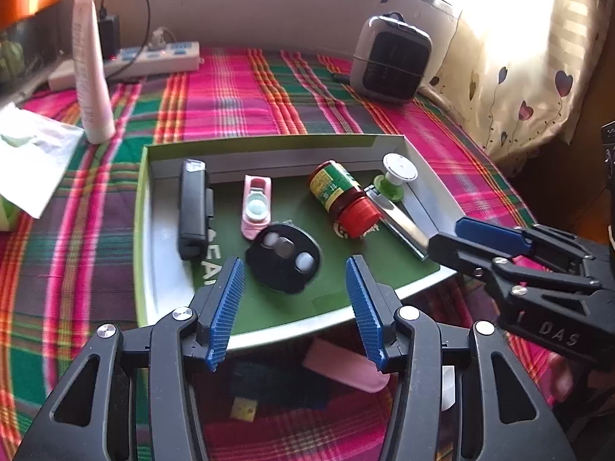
To pass between the white power strip and the red cap near [362, 214] without going around either, which side of the red cap near [362, 214] should the fingers skim past, right or left?
Answer:
Left.
To carry something from the white tube over to the red cap near [362, 214], which direction in the camera image does the arm travel, left or right?
Answer:
Right.
If the white power strip were moved to exactly where the white tube is, would it look smaller in the photo?
Answer:
No.
Relative to the white power strip, does the red cap near [362, 214] belong to the foreground or the background of the shot?
Answer:
The foreground.
